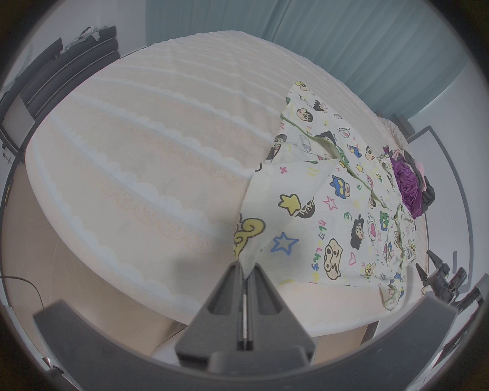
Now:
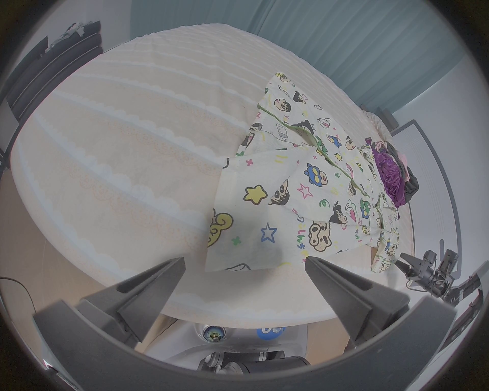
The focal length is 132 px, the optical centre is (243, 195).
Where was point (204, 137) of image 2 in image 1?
[231, 148]
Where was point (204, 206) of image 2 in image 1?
[232, 219]
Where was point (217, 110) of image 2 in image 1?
[242, 120]
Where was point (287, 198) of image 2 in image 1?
[313, 210]
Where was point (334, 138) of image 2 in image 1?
[354, 148]
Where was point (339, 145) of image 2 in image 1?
[360, 155]
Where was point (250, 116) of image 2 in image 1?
[274, 126]
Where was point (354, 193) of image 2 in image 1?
[374, 205]
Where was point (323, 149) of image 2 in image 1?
[345, 160]
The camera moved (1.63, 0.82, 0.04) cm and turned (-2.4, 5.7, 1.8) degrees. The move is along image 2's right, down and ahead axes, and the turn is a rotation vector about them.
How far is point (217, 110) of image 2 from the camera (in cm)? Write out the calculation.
Match in image 1: (242, 120)
Lens distortion: too large to triangulate
Depth by eye ≈ 17.8 cm
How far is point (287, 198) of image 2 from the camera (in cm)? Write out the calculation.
Match in image 1: (313, 210)
Lens distortion: too large to triangulate
Depth by eye ≈ 16.5 cm
